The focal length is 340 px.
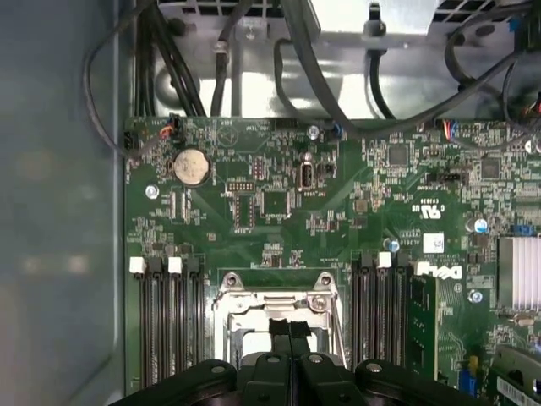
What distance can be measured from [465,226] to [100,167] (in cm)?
21.4

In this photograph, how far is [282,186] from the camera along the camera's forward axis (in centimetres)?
20.1

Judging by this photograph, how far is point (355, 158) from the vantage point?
0.665 ft

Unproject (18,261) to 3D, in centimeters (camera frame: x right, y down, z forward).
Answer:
(-8.7, 1.9, 11.3)

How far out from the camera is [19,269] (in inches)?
4.48

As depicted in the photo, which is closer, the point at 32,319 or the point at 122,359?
the point at 32,319

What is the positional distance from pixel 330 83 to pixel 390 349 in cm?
17.0

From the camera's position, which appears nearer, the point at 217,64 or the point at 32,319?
the point at 32,319

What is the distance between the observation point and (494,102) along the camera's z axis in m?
0.219

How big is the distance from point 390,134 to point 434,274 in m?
0.090

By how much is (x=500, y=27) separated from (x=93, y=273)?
28.5 centimetres

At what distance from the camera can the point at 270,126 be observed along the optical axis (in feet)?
0.657

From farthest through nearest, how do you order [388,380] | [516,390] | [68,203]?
[516,390] → [68,203] → [388,380]

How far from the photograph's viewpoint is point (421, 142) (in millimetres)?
204

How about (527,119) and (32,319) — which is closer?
(32,319)

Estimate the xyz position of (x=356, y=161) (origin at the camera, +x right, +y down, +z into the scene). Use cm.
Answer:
(5.2, -2.8, 20.3)

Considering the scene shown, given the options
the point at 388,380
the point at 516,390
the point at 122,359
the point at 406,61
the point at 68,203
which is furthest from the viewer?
the point at 406,61

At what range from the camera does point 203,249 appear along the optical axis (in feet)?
0.653

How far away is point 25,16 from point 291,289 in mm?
173

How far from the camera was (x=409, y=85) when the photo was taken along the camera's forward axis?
0.713 feet

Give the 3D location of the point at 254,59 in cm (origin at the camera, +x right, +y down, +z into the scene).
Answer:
(-1.0, -9.4, 21.3)

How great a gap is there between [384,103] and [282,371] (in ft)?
0.548

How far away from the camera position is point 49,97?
0.131 m
